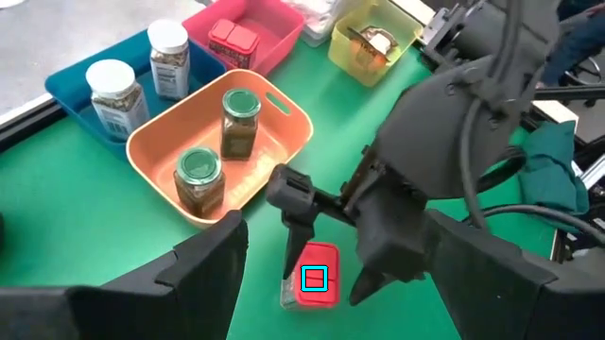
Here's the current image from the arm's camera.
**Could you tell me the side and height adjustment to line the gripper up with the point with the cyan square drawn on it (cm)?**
Needs 0.1 centimetres to the left and 15.5 centimetres down to point at the point with the cyan square drawn on it.

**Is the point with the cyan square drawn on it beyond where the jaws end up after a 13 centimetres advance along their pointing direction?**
Yep.

